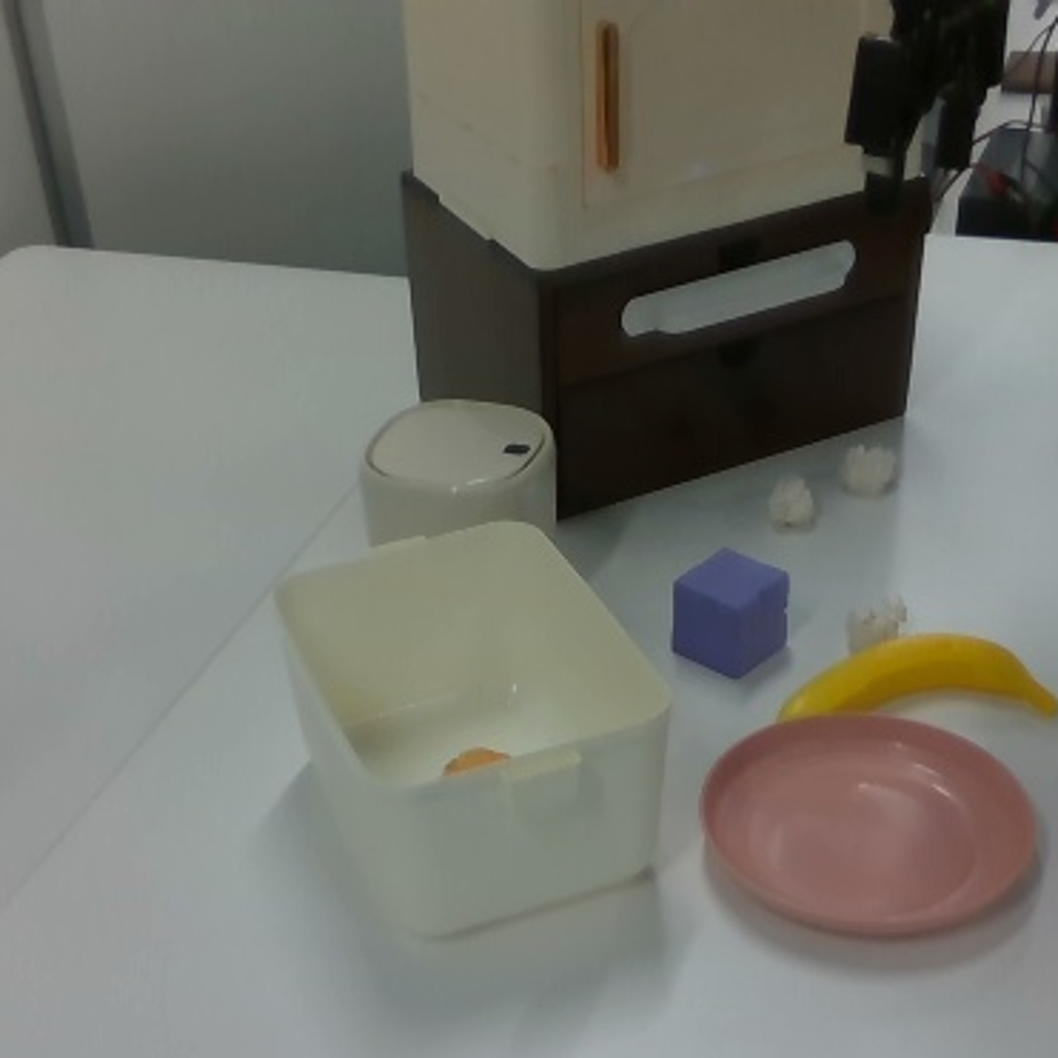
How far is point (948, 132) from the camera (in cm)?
107.7
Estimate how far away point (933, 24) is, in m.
0.98
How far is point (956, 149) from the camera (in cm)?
107.9
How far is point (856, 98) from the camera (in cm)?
98.0
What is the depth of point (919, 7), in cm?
96.7
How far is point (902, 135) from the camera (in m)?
0.99
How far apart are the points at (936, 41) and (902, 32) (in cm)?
2.3
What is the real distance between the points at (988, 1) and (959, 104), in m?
0.10
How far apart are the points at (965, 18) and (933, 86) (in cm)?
5.1
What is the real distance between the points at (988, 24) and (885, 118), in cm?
12.7
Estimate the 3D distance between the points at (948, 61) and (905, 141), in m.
0.05
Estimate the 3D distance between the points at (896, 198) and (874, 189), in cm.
1.5
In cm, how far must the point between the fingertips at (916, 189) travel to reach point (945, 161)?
4.4
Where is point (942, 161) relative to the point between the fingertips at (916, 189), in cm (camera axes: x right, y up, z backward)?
2.3, 2.6, -2.8
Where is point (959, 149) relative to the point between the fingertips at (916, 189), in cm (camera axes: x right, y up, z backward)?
3.1, 3.0, -1.7
